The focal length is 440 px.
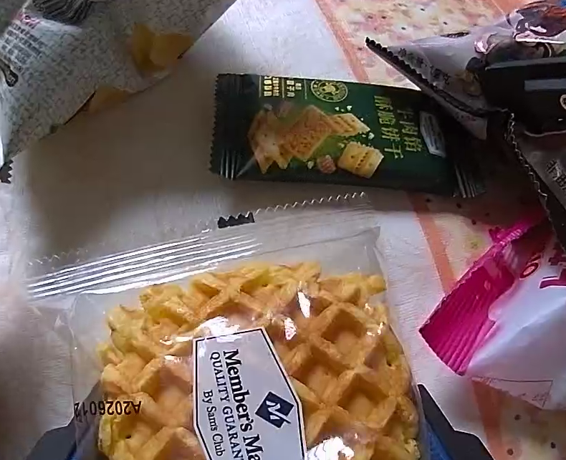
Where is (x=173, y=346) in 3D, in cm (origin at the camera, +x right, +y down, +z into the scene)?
(-2.8, 3.0, 10.8)

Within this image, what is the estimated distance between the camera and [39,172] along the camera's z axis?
0.16m

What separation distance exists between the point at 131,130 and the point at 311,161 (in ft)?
0.25

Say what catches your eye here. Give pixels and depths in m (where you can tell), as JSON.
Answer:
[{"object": "clear-wrapped waffle pack", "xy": [256, 395]}, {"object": "grey-white bag", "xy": [91, 30], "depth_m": 0.136}, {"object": "green cracker pack", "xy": [334, 137], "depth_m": 0.163}]

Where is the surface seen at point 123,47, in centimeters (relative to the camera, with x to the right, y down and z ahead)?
(-5.9, -7.0, 15.0)

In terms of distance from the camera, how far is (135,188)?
159 mm

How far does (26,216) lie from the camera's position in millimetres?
149

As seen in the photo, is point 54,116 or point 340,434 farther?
point 54,116

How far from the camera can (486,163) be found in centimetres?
16.5

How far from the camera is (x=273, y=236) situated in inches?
5.97

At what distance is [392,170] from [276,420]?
3.92 inches

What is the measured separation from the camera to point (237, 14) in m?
0.22

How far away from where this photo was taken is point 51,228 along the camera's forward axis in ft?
0.49

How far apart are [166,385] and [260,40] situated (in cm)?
16.9

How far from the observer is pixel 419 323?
0.461ft

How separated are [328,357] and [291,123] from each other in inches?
3.64

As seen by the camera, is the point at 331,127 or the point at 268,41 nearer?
the point at 331,127

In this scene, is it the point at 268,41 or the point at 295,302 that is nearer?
the point at 295,302
